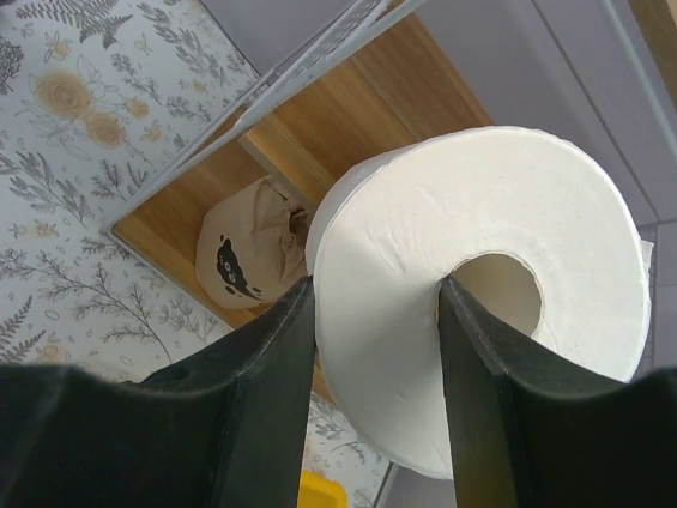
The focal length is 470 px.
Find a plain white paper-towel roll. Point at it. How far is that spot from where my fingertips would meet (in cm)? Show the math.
Where the fingertips would meet: at (379, 286), depth ≈ 14.9 cm
Plain white paper-towel roll: at (507, 193), depth ≈ 14.0 cm
Ahead = object depth - fingertip depth = 14.0 - 14.9 = -0.9 cm
Right of the fingertips ≈ 3.8 cm
Down from the fingertips ≈ -2.9 cm
Straight-line distance = √(ahead² + right² + down²) = √((-0.9)² + 3.8² + (-2.9)²) = 4.9 cm
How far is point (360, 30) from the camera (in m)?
0.186
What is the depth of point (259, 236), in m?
0.354
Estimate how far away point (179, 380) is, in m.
0.069
